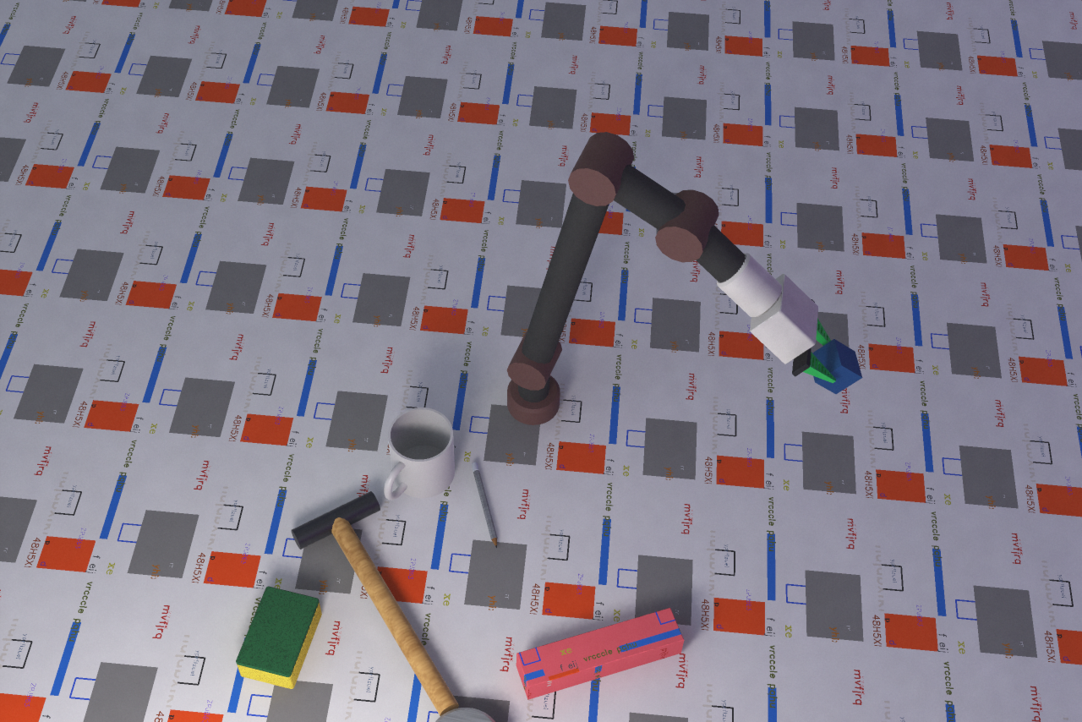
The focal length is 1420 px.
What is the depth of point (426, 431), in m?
1.824
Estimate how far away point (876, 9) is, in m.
2.397
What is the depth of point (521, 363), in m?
1.781
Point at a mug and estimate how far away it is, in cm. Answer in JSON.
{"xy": [420, 443], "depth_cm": 184.6}
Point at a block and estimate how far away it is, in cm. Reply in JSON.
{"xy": [838, 366], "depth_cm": 157.3}
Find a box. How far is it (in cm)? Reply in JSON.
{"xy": [598, 653], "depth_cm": 164.6}
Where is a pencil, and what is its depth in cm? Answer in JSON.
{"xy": [484, 503], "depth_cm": 179.6}
